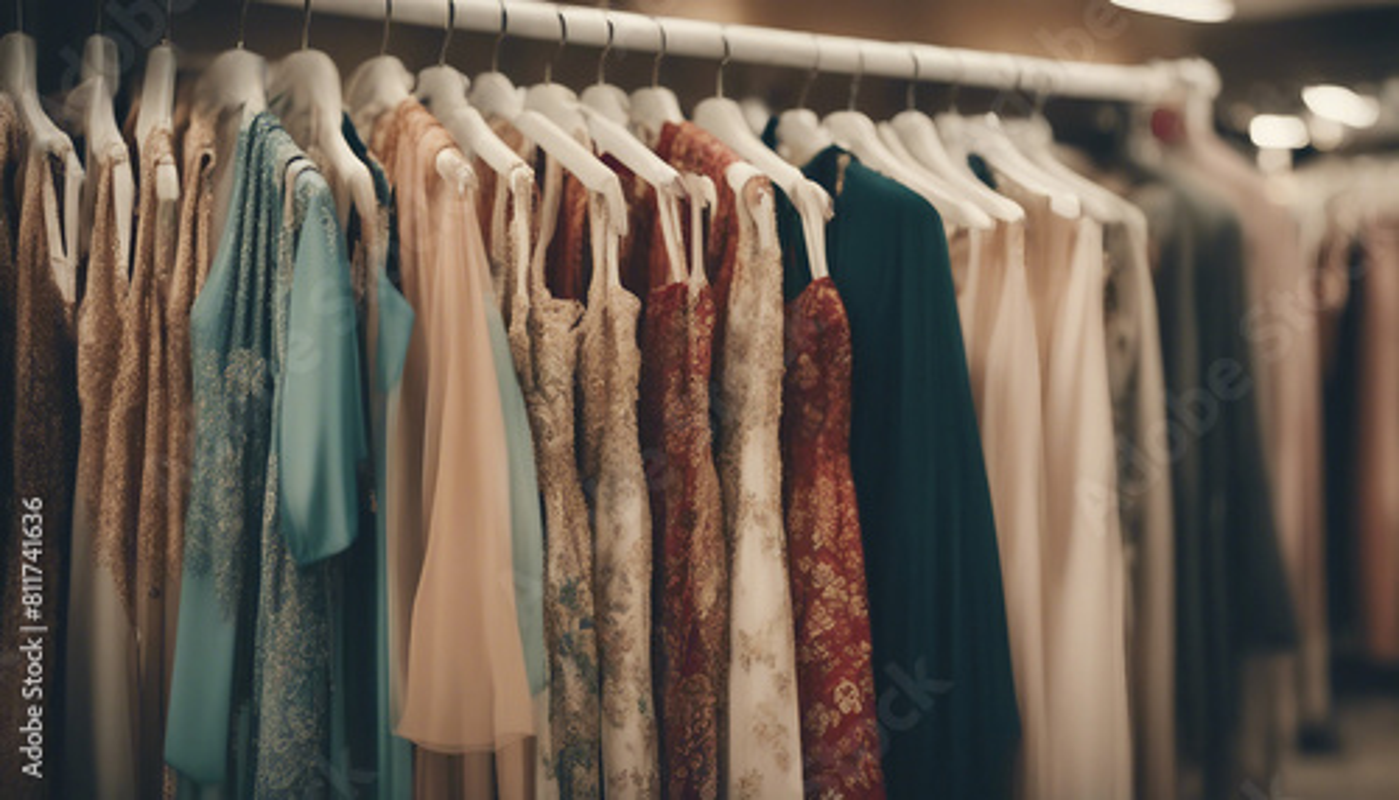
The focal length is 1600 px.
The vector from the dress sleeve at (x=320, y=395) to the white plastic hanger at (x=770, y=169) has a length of 72 cm.
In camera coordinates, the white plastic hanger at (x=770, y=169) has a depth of 218 cm.
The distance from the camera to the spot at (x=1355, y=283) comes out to 183 cm.
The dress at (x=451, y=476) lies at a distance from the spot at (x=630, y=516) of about 24 cm.
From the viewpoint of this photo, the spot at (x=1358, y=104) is 182 cm away.
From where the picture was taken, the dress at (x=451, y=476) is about 188 cm away.
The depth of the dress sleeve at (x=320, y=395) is 181 cm.
